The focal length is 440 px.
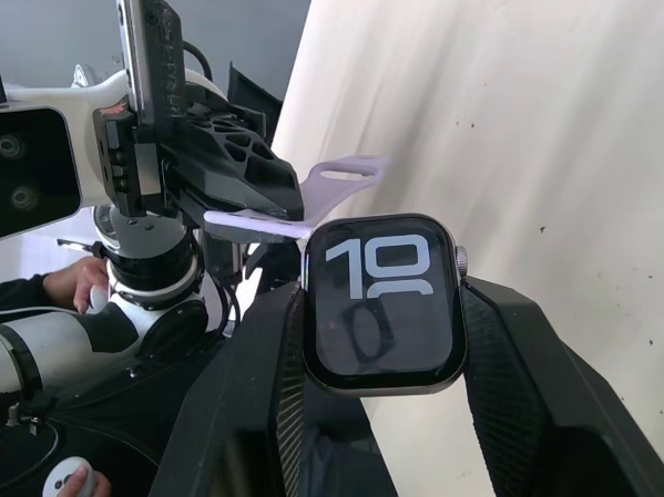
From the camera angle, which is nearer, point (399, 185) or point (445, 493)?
point (445, 493)

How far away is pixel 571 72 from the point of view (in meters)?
0.16

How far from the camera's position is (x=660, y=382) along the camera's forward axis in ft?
0.37

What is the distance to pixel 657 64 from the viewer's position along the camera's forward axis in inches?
5.06

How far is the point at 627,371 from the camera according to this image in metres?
0.12

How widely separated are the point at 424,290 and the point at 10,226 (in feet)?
0.47

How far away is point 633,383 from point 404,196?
159 millimetres

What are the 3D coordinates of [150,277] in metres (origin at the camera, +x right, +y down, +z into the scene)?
(-0.139, 0.022, 0.333)

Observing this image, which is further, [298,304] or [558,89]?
[558,89]

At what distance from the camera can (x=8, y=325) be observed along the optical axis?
1.015 feet

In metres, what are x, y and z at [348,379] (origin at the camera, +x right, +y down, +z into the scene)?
(0.003, 0.026, 0.088)

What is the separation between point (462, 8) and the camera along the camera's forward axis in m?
0.23

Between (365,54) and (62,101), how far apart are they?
0.868 ft

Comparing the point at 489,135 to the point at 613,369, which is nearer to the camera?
the point at 613,369

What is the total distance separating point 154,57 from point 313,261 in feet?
0.34

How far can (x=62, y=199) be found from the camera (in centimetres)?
15.9

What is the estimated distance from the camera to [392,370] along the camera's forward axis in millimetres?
87
